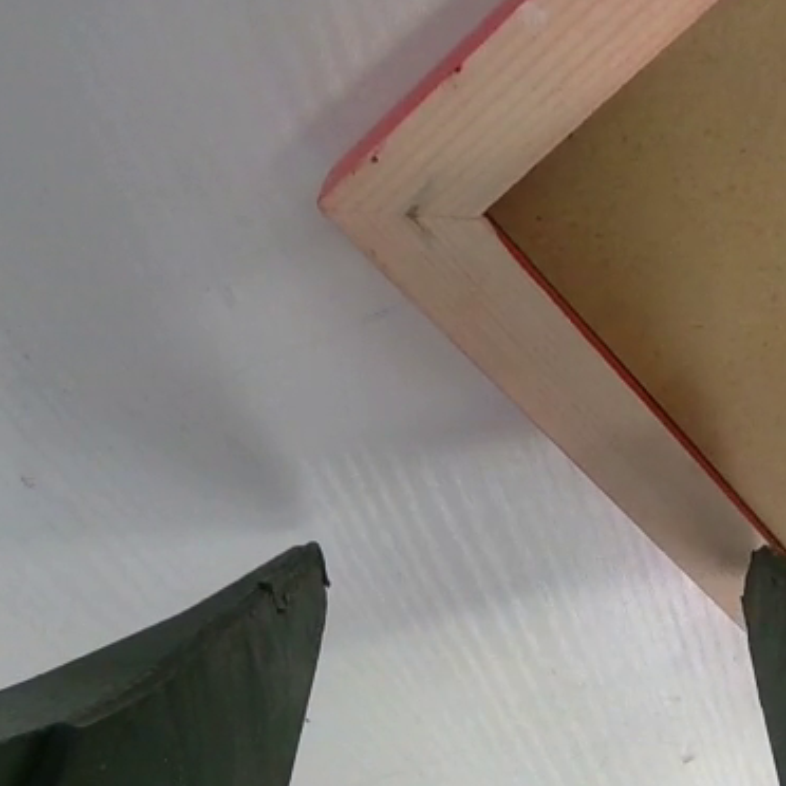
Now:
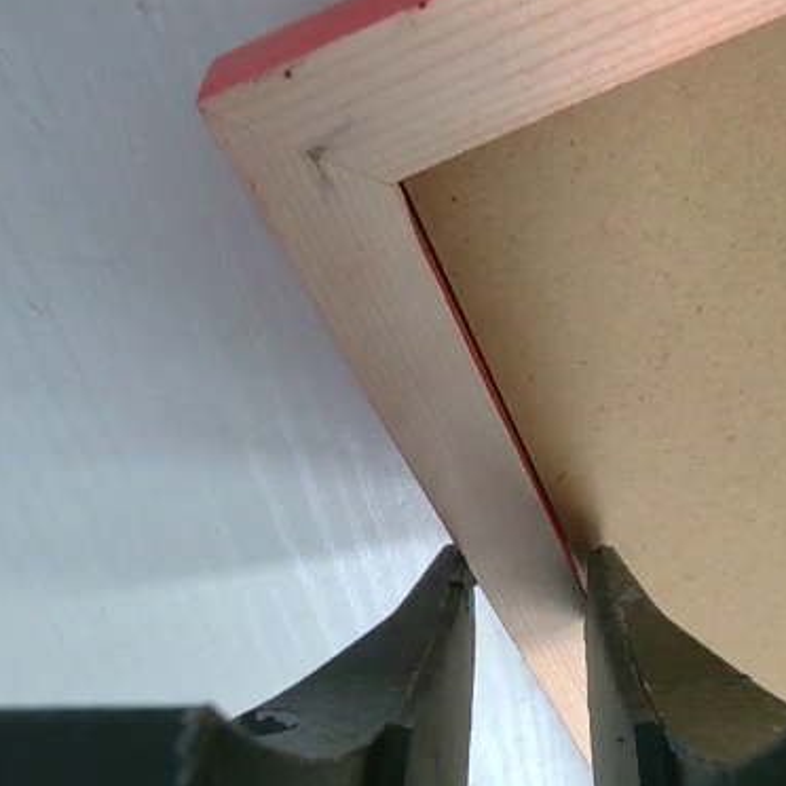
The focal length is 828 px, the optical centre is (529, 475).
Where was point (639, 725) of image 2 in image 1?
on the gripper
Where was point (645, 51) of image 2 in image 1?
moved
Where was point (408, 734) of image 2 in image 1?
on the gripper
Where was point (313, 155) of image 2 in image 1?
moved
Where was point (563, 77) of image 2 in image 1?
moved
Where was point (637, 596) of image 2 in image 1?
on the gripper
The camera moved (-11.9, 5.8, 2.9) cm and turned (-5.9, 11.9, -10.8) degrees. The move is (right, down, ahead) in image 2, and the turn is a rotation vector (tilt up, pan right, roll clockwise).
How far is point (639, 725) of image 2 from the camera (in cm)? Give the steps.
In image 1: it moves with the camera, so can't triangulate
Depth ≈ 7.2 cm
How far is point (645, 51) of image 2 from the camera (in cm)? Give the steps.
In image 1: it moved, so can't triangulate
Depth ≈ 10.0 cm
